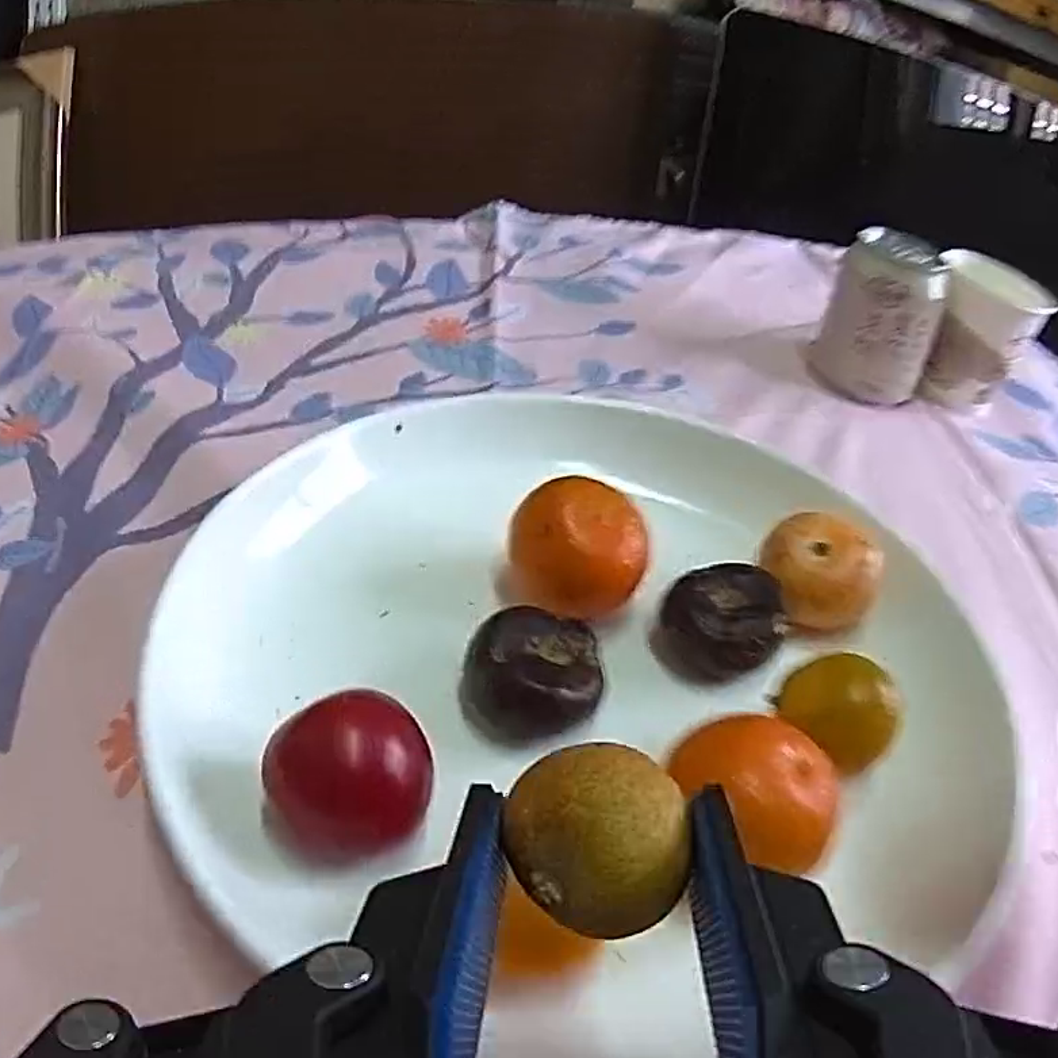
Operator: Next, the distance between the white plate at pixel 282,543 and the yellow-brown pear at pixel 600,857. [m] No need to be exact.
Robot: Roughly 0.18 metres
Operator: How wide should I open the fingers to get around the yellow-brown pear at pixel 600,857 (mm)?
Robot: Roughly 25 millimetres
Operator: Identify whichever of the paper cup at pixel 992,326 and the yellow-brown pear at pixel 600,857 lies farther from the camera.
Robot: The paper cup
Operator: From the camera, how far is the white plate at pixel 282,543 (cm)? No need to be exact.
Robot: Roughly 25 centimetres
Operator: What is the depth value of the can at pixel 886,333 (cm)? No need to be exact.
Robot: Roughly 42 centimetres
